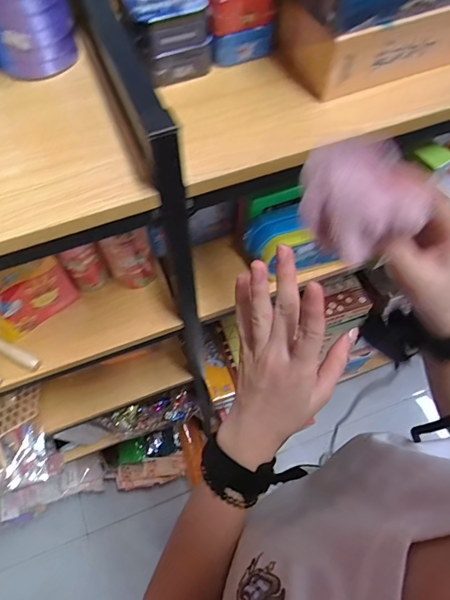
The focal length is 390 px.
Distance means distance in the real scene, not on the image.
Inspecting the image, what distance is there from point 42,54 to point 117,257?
23.2cm

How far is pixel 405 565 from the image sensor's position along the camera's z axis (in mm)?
200

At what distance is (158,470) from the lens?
1.263 m

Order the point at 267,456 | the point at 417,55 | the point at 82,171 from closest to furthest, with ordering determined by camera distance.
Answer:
the point at 267,456 → the point at 82,171 → the point at 417,55

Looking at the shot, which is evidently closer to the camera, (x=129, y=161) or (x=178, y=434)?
(x=129, y=161)

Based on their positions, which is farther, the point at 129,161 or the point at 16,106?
the point at 16,106

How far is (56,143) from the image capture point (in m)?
0.356

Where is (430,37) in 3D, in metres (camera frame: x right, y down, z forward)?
(0.190, -0.243, 0.377)

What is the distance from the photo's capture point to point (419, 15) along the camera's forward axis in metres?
0.356

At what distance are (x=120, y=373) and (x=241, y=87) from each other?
574mm

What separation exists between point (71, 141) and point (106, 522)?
140.2cm

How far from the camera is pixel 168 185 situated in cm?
32.2

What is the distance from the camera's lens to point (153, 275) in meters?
0.579

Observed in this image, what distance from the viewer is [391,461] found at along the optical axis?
0.301 meters

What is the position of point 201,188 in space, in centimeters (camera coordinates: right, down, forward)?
(-2.1, -9.7, 34.1)

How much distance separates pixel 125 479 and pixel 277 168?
48.64 inches

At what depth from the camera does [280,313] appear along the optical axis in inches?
11.17

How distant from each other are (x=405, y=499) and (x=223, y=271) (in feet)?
1.306

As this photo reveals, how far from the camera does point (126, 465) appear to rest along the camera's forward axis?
1.249 metres

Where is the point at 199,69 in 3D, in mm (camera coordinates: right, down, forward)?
(-27, -236, 404)

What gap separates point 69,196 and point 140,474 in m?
1.153

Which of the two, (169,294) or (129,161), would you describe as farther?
(169,294)

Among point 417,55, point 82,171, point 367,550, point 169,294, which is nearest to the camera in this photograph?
point 367,550
